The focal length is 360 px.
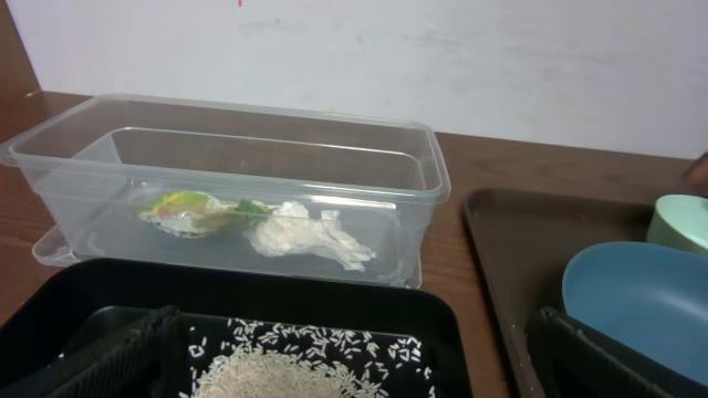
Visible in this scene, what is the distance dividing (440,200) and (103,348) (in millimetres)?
211

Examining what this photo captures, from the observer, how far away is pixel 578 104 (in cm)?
56.9

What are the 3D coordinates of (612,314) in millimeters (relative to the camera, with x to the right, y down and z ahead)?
(214, 97, 298)

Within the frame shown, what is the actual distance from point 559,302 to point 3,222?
0.503 m

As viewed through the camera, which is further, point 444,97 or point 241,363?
point 444,97

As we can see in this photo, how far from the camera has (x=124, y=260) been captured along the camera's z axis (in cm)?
24.8

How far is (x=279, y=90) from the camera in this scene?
22.60 inches

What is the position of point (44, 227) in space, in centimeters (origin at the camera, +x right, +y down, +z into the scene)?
(-28.7, 2.6, 32.7)

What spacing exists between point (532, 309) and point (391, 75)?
39.6cm

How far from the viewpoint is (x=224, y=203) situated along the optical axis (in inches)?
10.79

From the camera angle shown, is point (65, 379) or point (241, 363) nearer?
point (65, 379)

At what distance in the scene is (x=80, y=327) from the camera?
0.245 meters

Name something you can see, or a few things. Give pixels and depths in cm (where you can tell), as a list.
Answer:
- snack wrapper [189, 208]: 26.9 cm
- clear tub [222, 111]

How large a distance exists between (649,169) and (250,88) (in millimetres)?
641

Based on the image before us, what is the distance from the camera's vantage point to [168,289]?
25.6 centimetres

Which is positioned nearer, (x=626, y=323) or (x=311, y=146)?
(x=626, y=323)

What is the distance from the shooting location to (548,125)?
58.9 centimetres

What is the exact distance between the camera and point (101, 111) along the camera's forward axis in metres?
0.327
